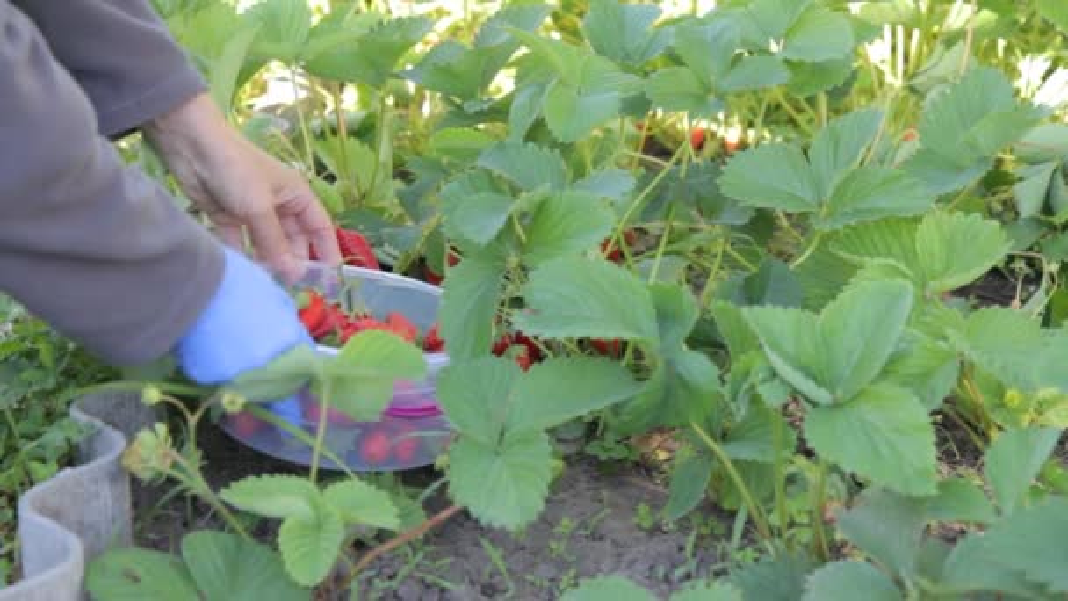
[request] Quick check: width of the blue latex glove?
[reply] 0.3 ft
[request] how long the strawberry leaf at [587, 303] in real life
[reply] 0.3 ft
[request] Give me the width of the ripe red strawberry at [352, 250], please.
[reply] 0.1 ft
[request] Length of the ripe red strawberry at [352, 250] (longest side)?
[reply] 0.2 ft
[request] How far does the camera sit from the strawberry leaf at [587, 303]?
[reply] 5.2 ft
